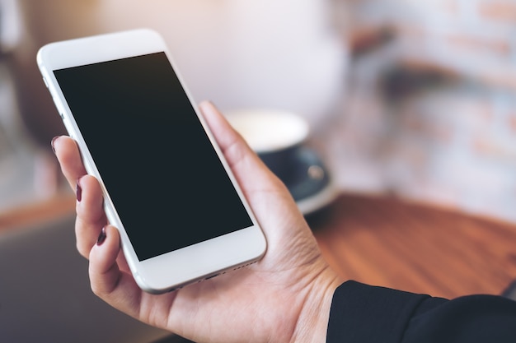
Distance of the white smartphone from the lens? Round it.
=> It's 47 centimeters away.
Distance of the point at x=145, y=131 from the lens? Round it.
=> It's 48 centimeters away.
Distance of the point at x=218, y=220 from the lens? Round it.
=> It's 47 centimeters away.
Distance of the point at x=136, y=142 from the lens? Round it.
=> It's 47 centimeters away.
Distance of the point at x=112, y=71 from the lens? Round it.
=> It's 48 centimeters away.
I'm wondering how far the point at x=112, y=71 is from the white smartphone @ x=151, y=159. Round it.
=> Roughly 6 centimeters in a straight line.
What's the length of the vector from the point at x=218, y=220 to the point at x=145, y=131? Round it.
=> Around 7 centimeters, point to point.
